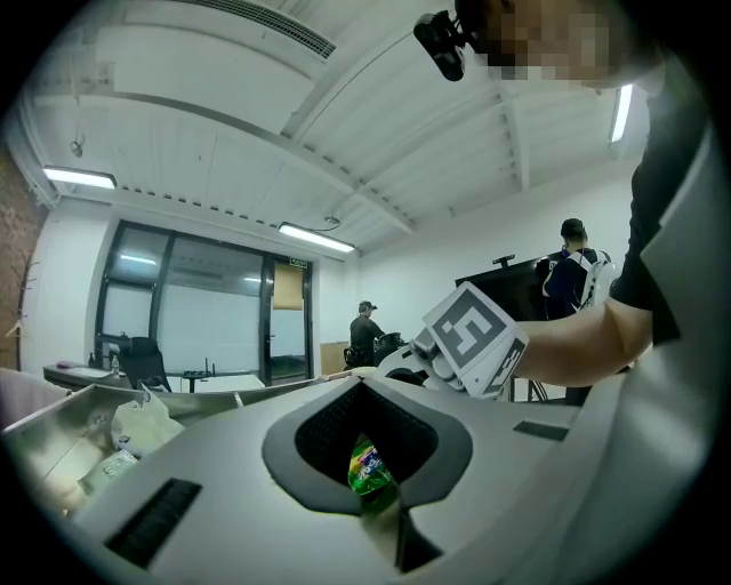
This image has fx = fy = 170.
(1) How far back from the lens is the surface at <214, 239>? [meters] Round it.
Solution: about 2.16m
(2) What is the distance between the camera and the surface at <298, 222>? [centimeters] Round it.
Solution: about 262cm
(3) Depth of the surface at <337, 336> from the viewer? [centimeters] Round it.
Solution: about 320cm
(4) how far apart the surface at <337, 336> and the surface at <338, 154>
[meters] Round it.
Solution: about 2.86m
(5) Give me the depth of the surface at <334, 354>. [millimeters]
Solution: about 3012mm
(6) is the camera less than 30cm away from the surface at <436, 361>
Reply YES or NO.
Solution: YES
